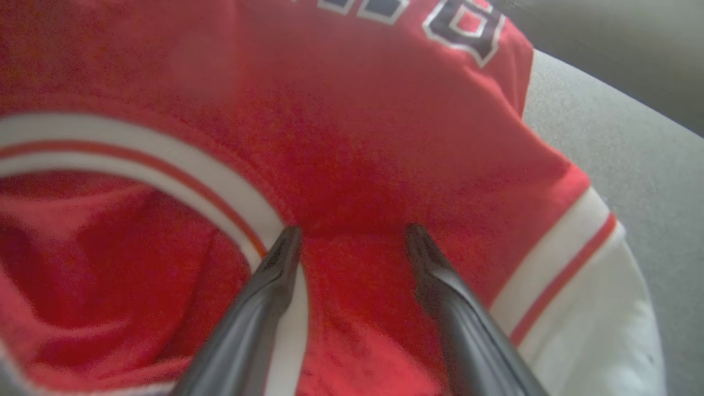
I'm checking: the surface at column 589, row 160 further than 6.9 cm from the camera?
yes
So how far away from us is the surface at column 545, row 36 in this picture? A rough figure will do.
32 cm
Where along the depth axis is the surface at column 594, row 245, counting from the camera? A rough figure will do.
8 cm
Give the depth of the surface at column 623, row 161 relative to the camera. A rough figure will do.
15 cm
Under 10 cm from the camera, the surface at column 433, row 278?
yes
